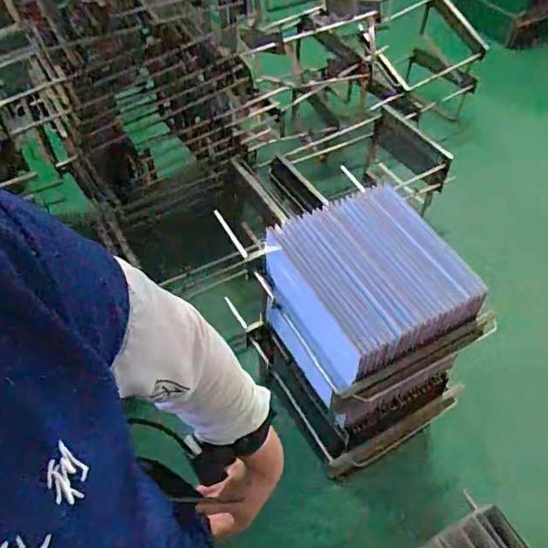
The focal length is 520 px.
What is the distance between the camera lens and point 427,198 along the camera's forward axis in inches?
89.27

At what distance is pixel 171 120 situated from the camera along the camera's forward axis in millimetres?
2146

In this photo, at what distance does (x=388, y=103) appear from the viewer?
2.655 meters

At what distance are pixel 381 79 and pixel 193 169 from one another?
111.6cm

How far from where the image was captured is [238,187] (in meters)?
2.152

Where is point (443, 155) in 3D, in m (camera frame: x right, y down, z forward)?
(0.698, -0.487, 2.145)

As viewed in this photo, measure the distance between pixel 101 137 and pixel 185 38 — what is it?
1.564 ft

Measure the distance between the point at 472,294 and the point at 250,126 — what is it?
1400mm

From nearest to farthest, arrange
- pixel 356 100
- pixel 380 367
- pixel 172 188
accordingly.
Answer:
pixel 380 367 → pixel 172 188 → pixel 356 100

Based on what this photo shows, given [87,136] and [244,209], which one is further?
[244,209]

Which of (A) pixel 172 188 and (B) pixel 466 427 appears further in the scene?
(A) pixel 172 188

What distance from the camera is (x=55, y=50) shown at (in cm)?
171.6

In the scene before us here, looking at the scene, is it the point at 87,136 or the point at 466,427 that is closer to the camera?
the point at 466,427

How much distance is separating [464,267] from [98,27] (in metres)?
1.432

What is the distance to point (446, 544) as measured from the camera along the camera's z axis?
116.8 cm

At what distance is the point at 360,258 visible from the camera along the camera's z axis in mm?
1237

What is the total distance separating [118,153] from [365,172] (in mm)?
1166

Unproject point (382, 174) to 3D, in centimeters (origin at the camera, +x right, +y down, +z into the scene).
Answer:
(52.4, -47.7, 251.2)

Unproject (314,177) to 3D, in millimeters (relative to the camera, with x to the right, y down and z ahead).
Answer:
(203, -485, 2632)

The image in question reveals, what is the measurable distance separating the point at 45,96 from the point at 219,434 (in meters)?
1.579

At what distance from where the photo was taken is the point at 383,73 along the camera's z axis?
101.72 inches

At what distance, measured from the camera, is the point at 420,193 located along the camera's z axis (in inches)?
85.91

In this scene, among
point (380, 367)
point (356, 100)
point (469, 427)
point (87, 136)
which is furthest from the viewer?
point (356, 100)
